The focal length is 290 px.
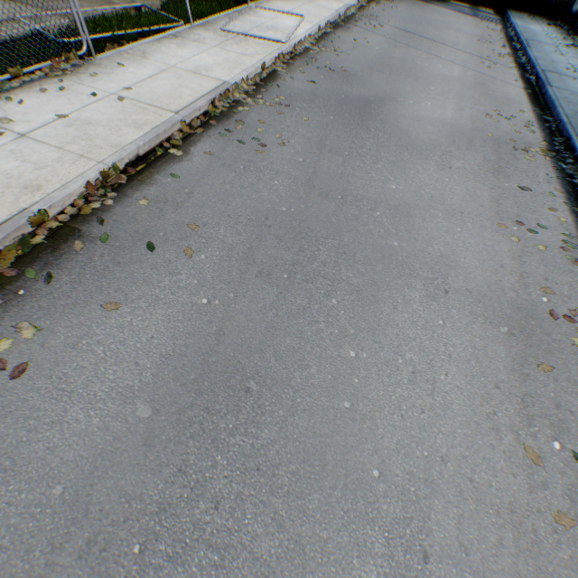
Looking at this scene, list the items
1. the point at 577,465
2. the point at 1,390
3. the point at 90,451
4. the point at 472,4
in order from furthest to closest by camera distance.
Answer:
the point at 472,4
the point at 577,465
the point at 1,390
the point at 90,451

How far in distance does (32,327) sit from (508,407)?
4.77 m

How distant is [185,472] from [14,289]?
8.63 ft

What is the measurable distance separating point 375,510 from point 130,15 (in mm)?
12436

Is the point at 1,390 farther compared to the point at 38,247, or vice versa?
the point at 38,247

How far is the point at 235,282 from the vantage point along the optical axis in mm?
3418

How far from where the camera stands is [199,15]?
30.4ft

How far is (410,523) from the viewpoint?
2.24 m

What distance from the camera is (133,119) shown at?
4957 mm

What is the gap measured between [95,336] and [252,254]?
191 cm

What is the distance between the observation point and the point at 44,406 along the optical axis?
2.43 meters

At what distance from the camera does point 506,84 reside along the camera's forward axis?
9289 mm

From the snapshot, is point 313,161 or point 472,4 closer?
point 313,161

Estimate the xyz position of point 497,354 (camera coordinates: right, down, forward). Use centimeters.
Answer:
(234, 74, 324)

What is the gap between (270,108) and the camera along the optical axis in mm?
6273

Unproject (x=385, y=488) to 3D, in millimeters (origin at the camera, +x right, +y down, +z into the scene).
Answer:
(787, 1628, 2363)

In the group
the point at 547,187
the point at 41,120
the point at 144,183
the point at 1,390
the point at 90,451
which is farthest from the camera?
the point at 547,187

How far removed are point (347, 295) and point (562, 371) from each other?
2491 millimetres

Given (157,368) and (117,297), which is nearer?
(157,368)

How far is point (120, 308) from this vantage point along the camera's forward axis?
305cm

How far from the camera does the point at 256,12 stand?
10305 millimetres

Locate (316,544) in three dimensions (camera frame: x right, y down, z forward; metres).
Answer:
(0.20, 1.86, 2.11)

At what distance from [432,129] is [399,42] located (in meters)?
7.08
